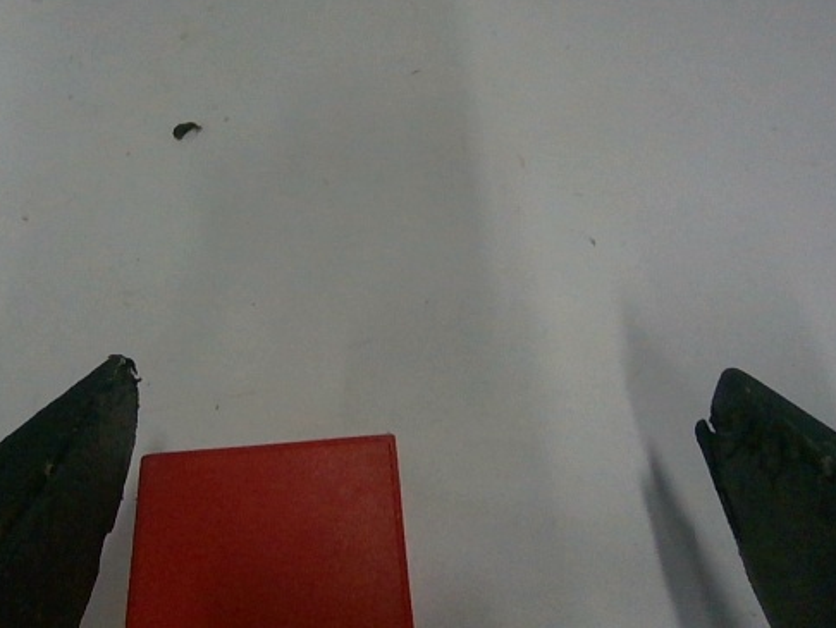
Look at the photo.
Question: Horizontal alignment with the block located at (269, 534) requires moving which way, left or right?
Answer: Left.

